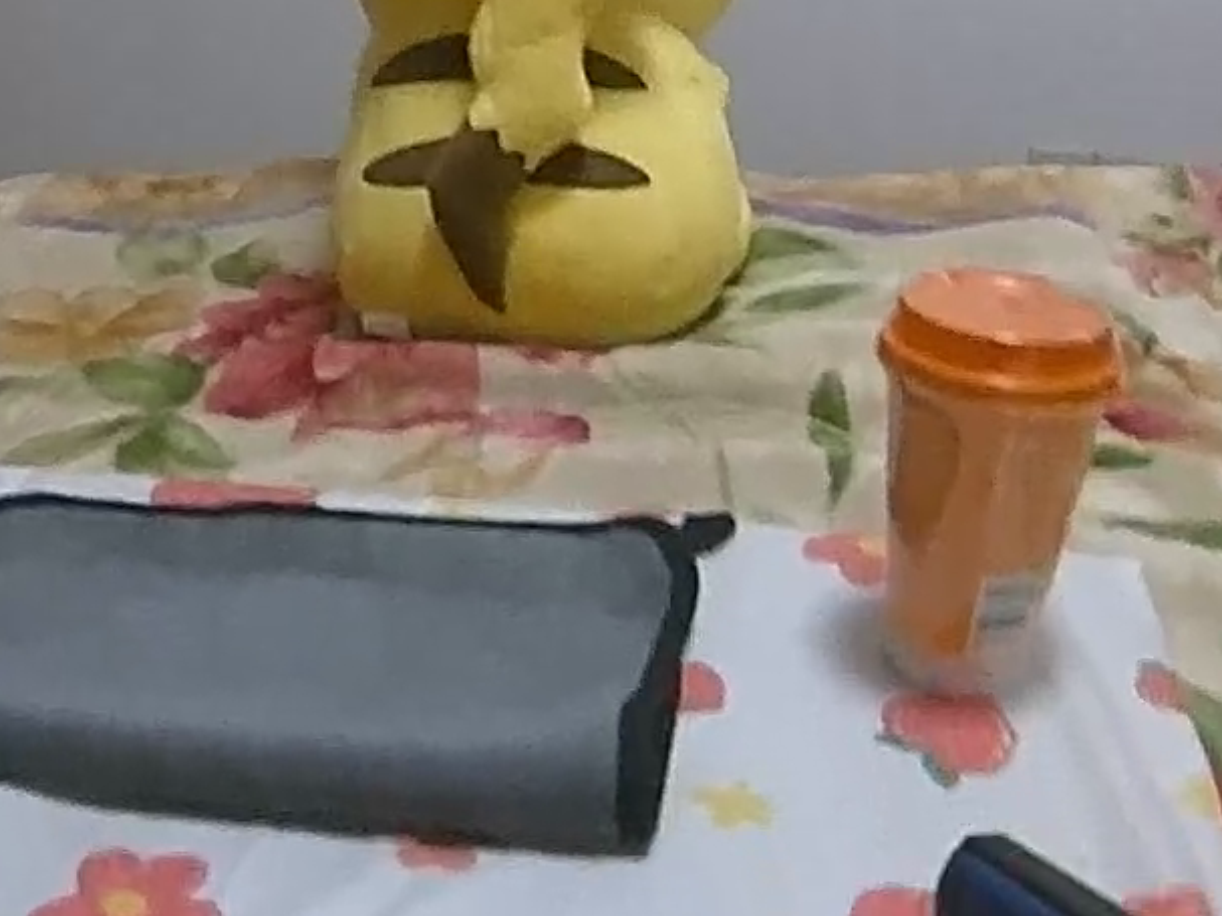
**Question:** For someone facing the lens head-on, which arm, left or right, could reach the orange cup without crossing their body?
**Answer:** Left.

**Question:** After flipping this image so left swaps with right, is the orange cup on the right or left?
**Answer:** Left.

